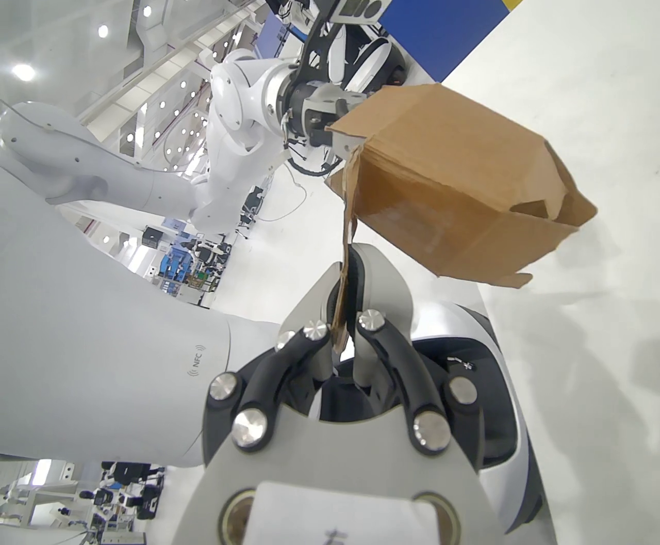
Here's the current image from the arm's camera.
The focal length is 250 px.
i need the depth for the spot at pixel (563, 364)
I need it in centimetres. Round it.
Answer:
The camera is separated from the spot at pixel (563, 364) by 22 centimetres.
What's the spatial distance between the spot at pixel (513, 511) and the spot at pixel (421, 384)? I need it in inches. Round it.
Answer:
The Euclidean distance from the spot at pixel (513, 511) to the spot at pixel (421, 384) measures 26 inches.
